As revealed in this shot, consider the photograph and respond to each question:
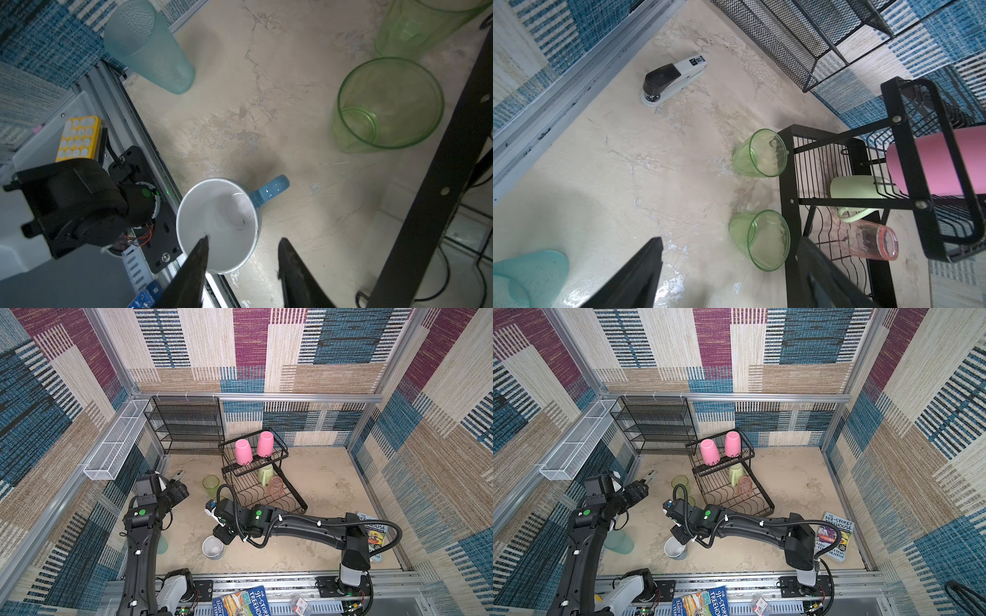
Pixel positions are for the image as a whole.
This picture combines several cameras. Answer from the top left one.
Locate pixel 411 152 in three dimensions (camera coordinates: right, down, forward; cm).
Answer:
(22.2, 0.1, 22.8)

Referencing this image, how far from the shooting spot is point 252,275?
0.247 meters

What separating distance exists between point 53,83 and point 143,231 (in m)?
0.363

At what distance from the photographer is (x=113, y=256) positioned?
11.83 inches

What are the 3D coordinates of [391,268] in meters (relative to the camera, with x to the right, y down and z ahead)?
(0.154, 0.113, 0.181)

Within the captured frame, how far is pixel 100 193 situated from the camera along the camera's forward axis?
183mm

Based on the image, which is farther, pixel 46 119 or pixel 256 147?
pixel 46 119

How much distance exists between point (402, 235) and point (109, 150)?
43.5 cm

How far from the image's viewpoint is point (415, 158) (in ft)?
0.741

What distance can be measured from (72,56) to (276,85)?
0.416 metres

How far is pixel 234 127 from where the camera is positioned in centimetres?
28.9

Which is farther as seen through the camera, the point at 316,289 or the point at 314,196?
the point at 314,196

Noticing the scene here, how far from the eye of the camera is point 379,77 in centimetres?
19.0

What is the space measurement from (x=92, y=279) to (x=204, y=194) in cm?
29.1

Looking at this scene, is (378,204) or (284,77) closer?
(378,204)

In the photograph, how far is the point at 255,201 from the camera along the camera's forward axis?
170 mm

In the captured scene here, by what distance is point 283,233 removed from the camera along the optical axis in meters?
0.246
